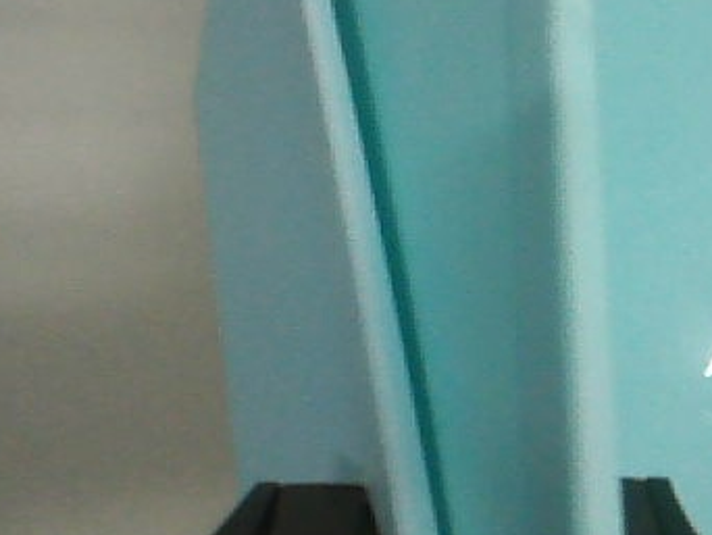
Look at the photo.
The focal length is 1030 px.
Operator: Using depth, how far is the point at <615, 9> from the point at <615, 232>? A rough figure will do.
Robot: approx. 4 cm
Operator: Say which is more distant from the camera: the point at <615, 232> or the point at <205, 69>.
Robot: the point at <205, 69>
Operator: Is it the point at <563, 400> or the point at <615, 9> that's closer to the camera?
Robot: the point at <563, 400>
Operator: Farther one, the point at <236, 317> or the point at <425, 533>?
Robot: the point at <236, 317>
